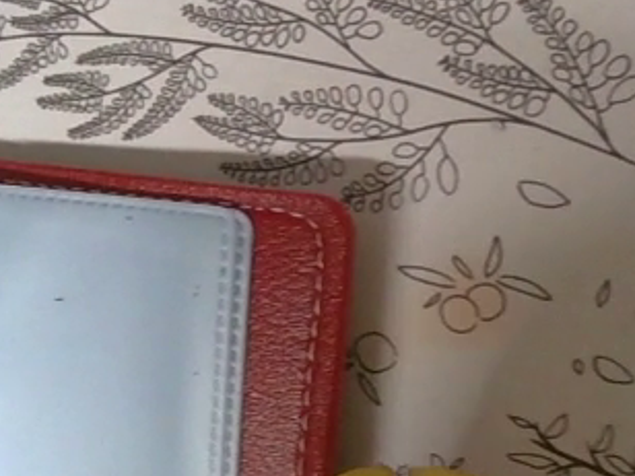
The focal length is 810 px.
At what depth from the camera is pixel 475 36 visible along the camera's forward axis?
0.102m

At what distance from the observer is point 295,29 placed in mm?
110

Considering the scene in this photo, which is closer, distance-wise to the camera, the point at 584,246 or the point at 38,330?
the point at 584,246

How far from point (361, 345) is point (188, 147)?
1.47 inches

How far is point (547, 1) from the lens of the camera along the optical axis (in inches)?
3.88

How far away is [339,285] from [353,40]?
0.033m

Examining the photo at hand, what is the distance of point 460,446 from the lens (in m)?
0.106

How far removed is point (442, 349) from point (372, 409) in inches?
0.51

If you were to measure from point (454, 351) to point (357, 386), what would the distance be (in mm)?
14

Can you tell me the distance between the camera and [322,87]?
0.359ft

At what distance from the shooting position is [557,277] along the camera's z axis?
0.100 meters

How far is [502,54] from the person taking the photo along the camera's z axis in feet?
0.331

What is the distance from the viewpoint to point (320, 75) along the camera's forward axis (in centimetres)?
10.9

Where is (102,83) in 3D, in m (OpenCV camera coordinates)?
(-0.032, -0.023, 0.121)

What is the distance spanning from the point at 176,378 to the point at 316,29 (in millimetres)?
51

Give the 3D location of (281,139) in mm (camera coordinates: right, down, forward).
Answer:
(-5, -14, 112)

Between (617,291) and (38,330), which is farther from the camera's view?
(38,330)

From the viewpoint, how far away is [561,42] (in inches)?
3.86

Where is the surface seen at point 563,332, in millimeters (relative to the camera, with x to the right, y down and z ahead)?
(31, 12, 100)
